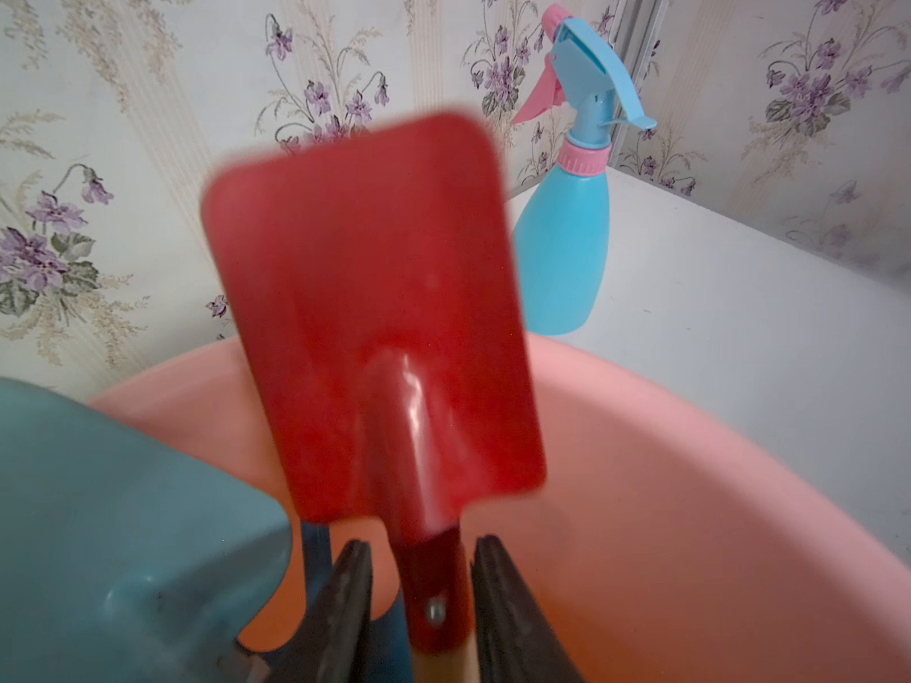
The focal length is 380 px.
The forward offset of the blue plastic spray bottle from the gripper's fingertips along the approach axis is 211 mm.
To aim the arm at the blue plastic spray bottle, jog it 98 mm right and 28 mm up.
